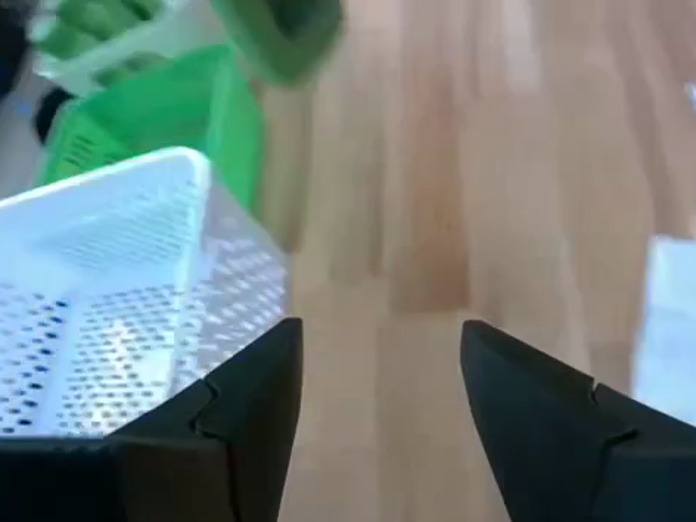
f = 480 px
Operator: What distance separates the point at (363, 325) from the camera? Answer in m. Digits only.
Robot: 0.232
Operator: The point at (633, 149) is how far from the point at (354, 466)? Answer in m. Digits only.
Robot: 0.185
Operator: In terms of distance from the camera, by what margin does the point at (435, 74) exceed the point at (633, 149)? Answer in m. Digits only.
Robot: 0.067
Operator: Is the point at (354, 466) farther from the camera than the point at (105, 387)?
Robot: No.
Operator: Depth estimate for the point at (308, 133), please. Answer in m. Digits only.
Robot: 0.303
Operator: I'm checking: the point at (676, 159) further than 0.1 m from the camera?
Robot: Yes.
